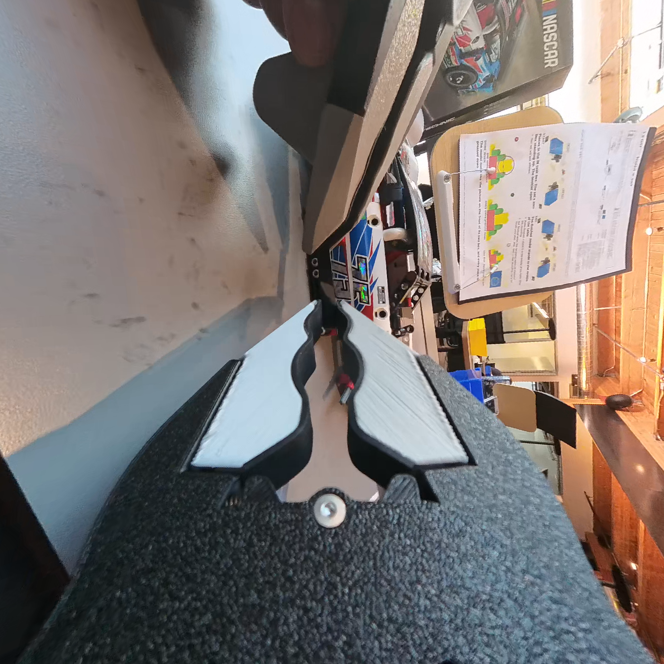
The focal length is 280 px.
Q1. Quick one: depth of the surface at x=176, y=182? Reply in plain English.
A1. 11.3 cm or so.

Q2. how far is it the surface at x=105, y=338 to the surface at x=176, y=182
Reply in plain English.
A2. approx 6.8 cm

Q3. Is the surface at x=517, y=64 in excess of 30 cm from the lens?
A3. yes

Q4. Which has more distance from the camera: the surface at x=40, y=421 or the surface at x=488, y=26? Reply in plain English.
A4. The surface at x=488, y=26, it's more distant.

Q5. Checking: how far is the surface at x=658, y=641 from my camera right now? Reply in plain English.
A5. About 449.0 cm from the camera.

Q6. Which has the larger depth value, the surface at x=219, y=297 or the surface at x=105, y=338? Reply in plain English.
A6. That's the surface at x=219, y=297.

